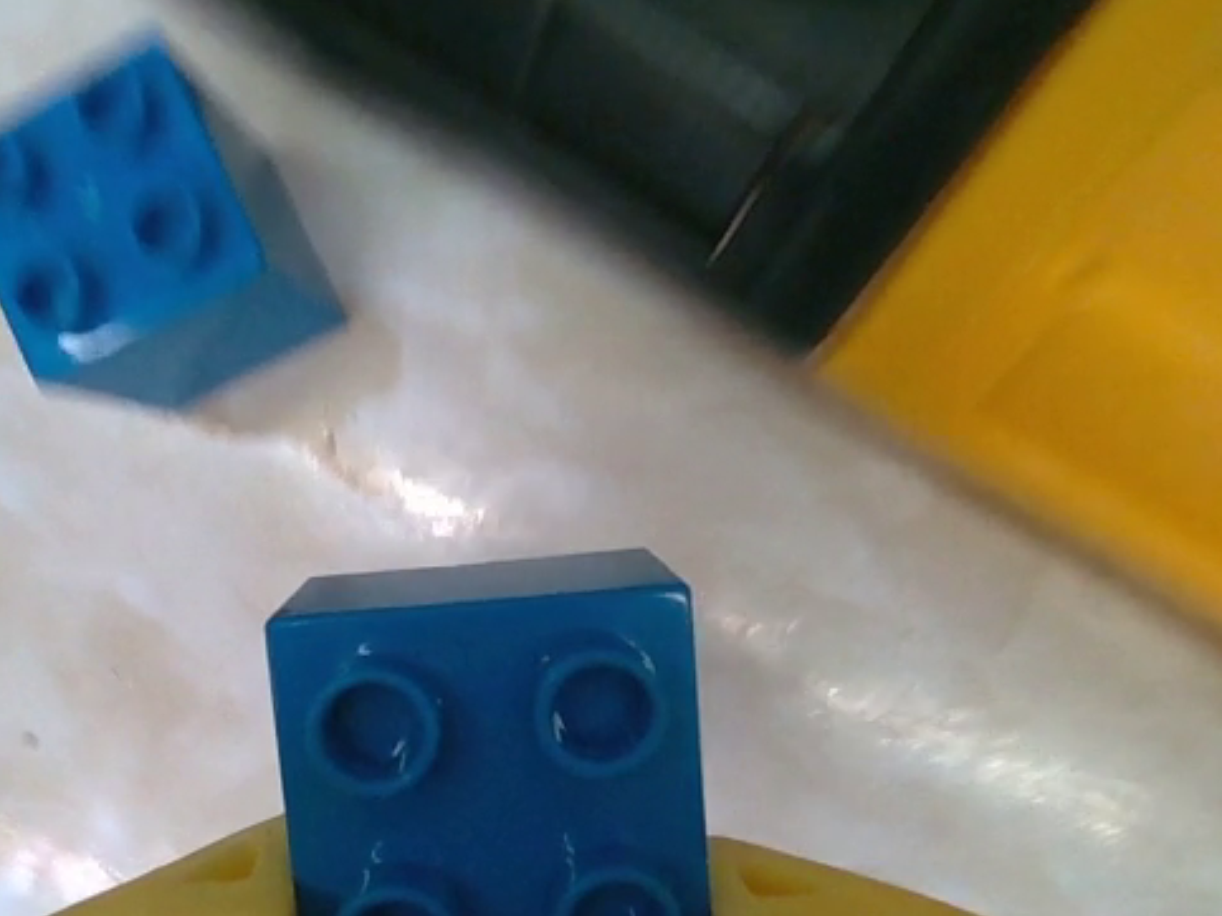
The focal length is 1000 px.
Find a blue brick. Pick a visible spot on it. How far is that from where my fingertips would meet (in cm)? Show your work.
Where the fingertips would meet: pixel (490, 883), depth: about 9.3 cm
Blue brick: pixel (487, 724), depth: about 7.1 cm
Ahead = object depth - fingertip depth = 7.1 - 9.3 = -2.2 cm
Right of the fingertips: about 0.0 cm
Down from the fingertips: about -2.0 cm
Straight-line distance = sqrt(ahead^2 + right^2 + down^2) = sqrt((-2.2)^2 + 0.0^2 + (-2.0)^2) = 3.0 cm
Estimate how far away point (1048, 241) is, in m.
0.092
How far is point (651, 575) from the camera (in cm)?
7.5
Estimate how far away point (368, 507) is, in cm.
15.2
